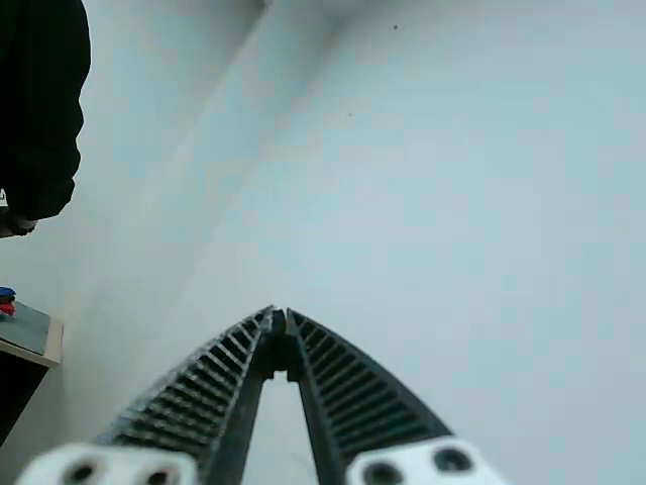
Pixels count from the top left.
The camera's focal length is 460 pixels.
Which of pixel (146, 122) or pixel (437, 193) is the shorter distance from the camera?
pixel (437, 193)
Please give distance of pixel (69, 282) from pixel (468, 308).
1.117 metres
From this vantage point, how far off is the pale wall at (455, 152)?
0.460 metres
